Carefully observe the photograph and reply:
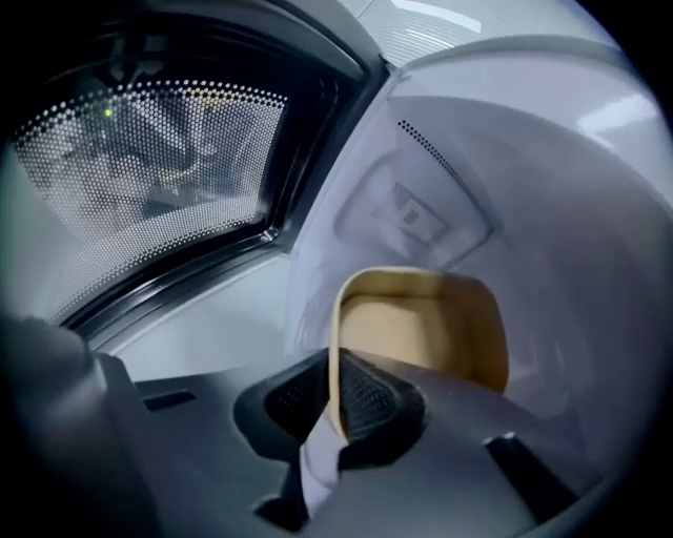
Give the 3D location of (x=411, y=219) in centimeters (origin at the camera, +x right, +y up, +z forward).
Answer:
(10.3, 7.2, 20.9)

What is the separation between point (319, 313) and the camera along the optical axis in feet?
0.55

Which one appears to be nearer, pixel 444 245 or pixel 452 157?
pixel 452 157

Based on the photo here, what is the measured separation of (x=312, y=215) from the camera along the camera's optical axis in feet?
0.59

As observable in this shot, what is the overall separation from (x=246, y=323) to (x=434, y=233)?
0.967ft

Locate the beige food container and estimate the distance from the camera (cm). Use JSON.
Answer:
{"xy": [422, 327], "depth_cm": 14.0}

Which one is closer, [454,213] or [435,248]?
[454,213]

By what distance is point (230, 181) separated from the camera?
0.10 m

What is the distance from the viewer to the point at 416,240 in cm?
24.1

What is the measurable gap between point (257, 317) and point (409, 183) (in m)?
0.24

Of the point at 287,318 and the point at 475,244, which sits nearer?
the point at 287,318

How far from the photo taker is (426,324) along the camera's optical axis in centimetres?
14.1

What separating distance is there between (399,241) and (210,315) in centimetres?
27.5

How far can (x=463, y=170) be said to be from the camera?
4.97 inches

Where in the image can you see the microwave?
(526, 210)

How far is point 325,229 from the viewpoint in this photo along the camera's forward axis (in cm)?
19.4

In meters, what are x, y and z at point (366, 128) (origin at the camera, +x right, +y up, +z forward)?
(0.022, 0.115, 0.103)

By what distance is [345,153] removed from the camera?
125mm

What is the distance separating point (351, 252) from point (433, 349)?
6.24 inches
